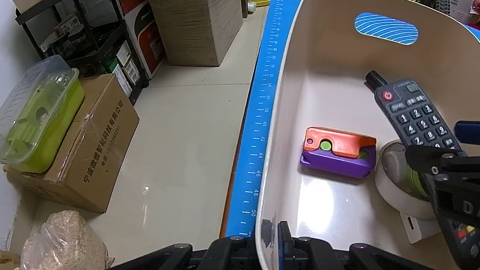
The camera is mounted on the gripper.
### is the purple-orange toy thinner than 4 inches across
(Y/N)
Y

